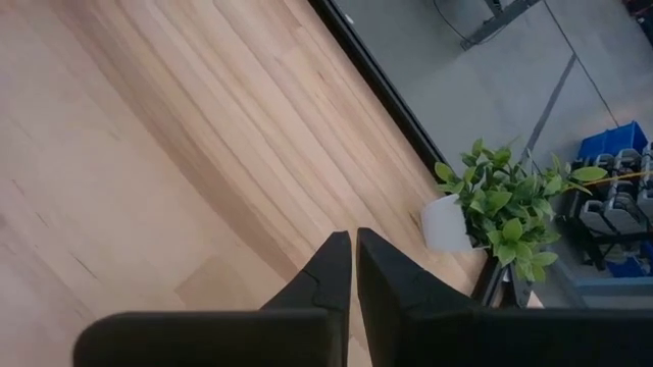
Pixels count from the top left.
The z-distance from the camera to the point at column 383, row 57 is 190.4 centimeters.
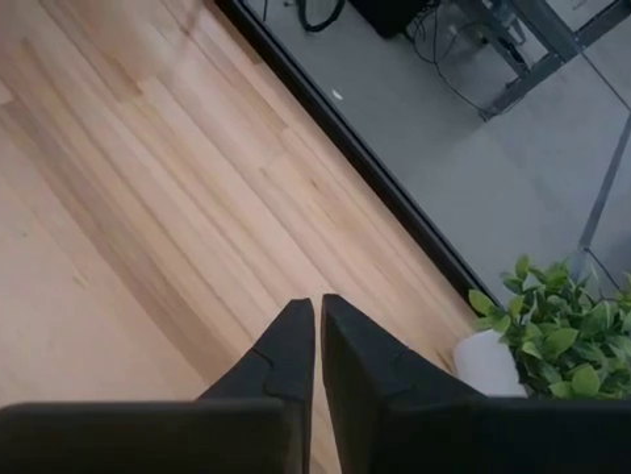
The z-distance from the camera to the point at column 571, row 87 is 356.4 centimeters.
